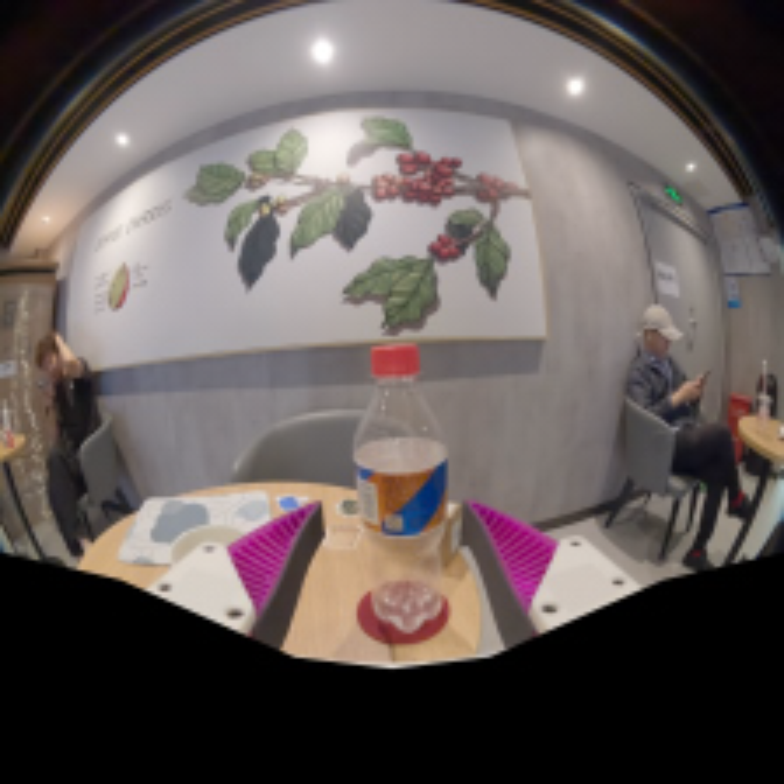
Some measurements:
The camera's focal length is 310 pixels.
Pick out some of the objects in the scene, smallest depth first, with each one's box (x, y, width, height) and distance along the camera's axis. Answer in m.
plastic bottle with red cap: [354, 343, 94, 291]; 0.171 m
white bowl: [172, 525, 70, 39]; 0.231 m
red round coaster: [357, 592, 95, 52]; 0.245 m
botanical wall picture: [186, 116, 342, 213]; 1.105 m
grey chair: [231, 410, 133, 76]; 1.124 m

